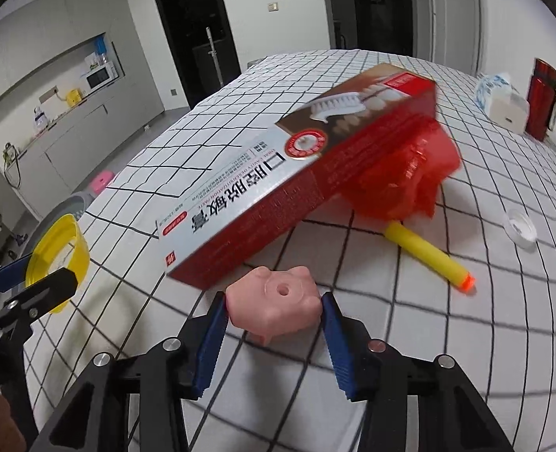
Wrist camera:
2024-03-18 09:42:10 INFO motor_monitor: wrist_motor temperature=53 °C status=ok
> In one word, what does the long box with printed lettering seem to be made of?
Cardboard
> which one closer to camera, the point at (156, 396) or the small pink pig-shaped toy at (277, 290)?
point at (156, 396)
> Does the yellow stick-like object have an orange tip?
Yes, an orange tip
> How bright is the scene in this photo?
Bright and evenly lit
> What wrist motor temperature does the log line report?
53 °C
